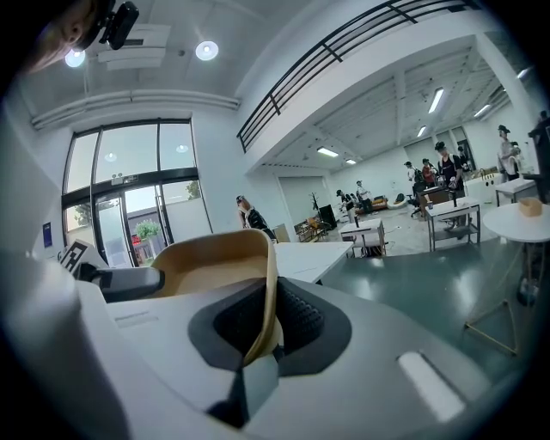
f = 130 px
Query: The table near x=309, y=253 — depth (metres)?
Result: It's about 0.713 m away.
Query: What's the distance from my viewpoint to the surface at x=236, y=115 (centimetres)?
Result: It's 377.8 cm away.
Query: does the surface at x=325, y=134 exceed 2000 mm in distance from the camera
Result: Yes.
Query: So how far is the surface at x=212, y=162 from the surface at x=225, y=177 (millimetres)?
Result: Somewhere around 536 mm.
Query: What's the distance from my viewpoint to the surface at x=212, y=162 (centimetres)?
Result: Around 314.9 cm.
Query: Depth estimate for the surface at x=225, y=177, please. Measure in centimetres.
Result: It's roughly 328.4 cm from the lens.
